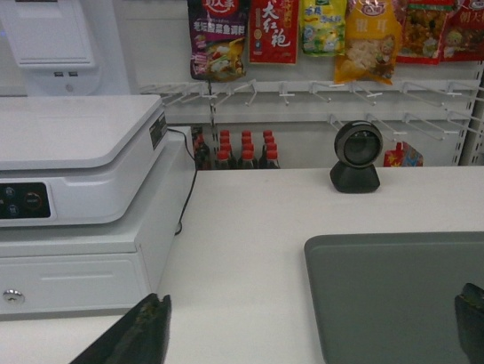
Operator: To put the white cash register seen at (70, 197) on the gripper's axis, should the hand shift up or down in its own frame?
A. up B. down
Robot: B. down
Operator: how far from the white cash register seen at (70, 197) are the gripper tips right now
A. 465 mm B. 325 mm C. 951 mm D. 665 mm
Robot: B. 325 mm
